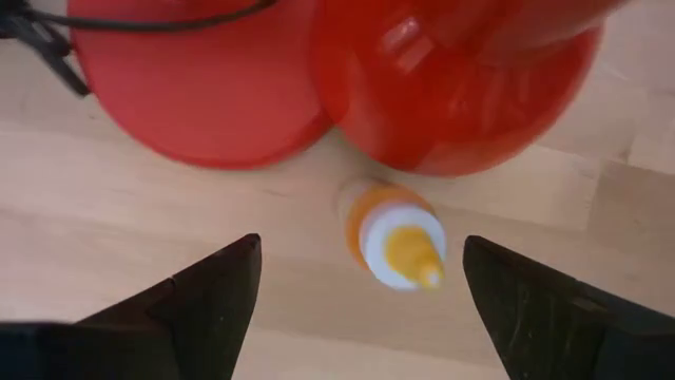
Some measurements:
**If the photo were read like a map with north at the top, which of the yellow bottle @ [394, 233] or the red shade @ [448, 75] would be further north?**
the red shade

**Measuring sideways from the red shade, which edge of the frame, left or right, could a ruler reach only in the longest distance?**
left

